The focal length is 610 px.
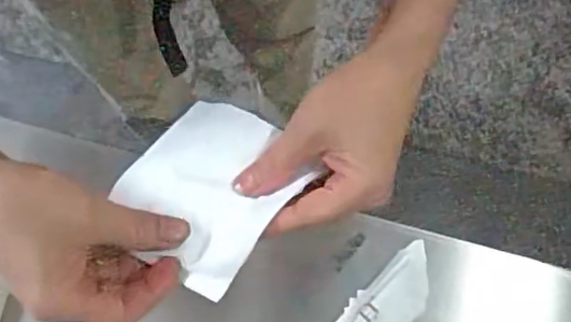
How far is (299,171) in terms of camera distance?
1.185 feet

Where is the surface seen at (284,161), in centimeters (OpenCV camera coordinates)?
(-0.1, 0.0, 36.4)

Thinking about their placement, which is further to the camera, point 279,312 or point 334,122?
point 279,312

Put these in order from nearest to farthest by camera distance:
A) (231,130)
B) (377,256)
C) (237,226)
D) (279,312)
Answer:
(237,226), (231,130), (377,256), (279,312)

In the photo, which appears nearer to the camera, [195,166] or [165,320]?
[195,166]

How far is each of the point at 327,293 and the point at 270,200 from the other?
24.1 centimetres

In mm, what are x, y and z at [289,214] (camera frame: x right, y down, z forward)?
(2, 31, 347)

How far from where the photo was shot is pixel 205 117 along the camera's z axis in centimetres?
40.0

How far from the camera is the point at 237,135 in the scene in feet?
1.282

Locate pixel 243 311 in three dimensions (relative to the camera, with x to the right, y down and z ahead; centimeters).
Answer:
(-4.5, 16.0, 64.3)

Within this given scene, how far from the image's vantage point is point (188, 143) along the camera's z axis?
397 mm

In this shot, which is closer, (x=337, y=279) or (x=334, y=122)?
(x=334, y=122)

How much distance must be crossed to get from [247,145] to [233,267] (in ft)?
0.282

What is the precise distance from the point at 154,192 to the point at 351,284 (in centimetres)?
25.1

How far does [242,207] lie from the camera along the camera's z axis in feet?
1.210

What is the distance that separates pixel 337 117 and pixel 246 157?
0.065 m

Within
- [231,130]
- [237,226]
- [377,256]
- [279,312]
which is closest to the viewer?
[237,226]

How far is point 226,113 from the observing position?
398 millimetres

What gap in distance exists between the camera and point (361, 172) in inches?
13.66

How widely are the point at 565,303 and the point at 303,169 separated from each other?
0.486 meters

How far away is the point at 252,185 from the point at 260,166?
0.013 m

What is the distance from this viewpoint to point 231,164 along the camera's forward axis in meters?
0.385
